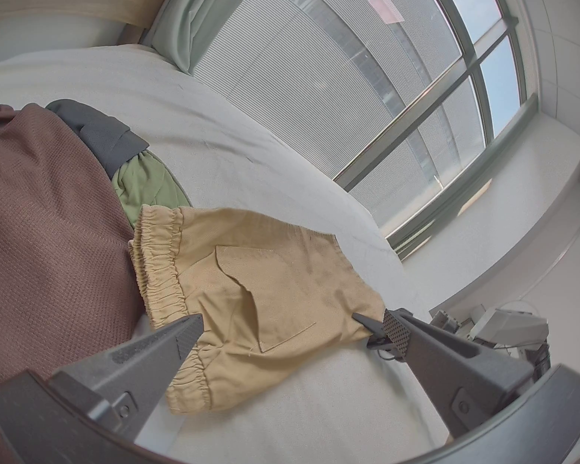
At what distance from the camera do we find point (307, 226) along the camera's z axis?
495 millimetres

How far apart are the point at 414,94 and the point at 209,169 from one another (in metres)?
1.609

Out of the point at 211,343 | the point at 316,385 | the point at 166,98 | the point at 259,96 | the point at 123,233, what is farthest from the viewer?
the point at 259,96

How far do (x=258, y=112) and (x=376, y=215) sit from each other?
4.713 ft

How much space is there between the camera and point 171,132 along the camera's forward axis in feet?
1.039

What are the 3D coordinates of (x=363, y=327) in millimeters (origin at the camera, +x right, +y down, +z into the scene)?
(132, 174, 316)

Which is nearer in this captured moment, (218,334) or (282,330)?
(218,334)

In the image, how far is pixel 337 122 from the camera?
1.181 m

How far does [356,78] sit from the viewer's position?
0.979 meters

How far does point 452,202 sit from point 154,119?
2.311 metres

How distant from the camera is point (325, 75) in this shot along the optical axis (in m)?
0.942

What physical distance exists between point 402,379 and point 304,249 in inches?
14.80

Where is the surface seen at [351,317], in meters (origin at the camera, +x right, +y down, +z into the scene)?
(0.107, 0.152, 0.317)

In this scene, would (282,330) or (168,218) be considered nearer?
(168,218)

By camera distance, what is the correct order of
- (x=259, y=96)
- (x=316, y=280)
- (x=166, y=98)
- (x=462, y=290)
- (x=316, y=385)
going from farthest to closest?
(x=462, y=290), (x=259, y=96), (x=166, y=98), (x=316, y=280), (x=316, y=385)

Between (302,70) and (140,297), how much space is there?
1.273m

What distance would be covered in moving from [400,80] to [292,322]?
1616mm

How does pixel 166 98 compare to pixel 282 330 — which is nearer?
pixel 282 330

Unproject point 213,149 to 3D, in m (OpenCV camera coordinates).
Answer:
(-0.177, -0.189, 0.402)

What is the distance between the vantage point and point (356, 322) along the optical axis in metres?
0.313

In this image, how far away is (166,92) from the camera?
0.406m

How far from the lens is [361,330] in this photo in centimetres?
30.9

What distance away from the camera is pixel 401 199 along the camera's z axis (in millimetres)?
1744
